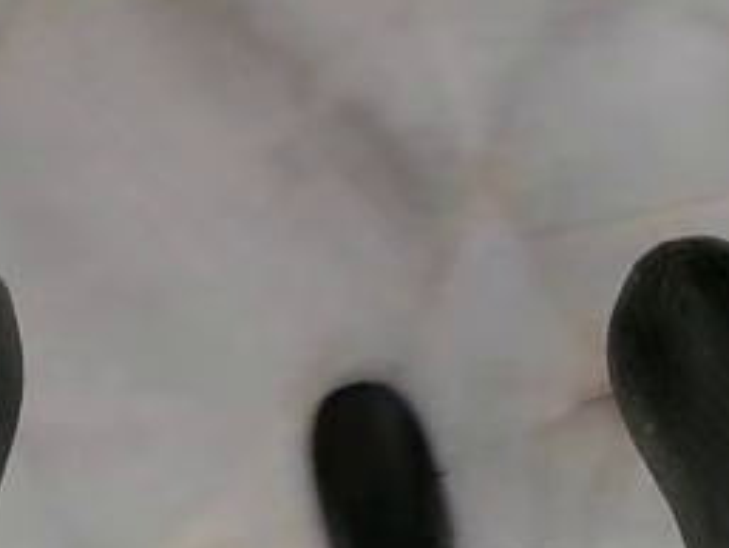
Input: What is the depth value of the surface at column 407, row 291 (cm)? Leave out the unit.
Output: 67.0
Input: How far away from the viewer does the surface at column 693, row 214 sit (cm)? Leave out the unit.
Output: 67.4
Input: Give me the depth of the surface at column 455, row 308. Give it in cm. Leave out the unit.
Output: 66.9
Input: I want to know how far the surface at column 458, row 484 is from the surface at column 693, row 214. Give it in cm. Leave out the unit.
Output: 20.3
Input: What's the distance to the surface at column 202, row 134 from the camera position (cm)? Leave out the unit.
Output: 68.0
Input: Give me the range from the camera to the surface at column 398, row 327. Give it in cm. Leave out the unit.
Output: 66.8
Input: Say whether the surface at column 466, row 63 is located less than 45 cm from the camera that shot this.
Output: no
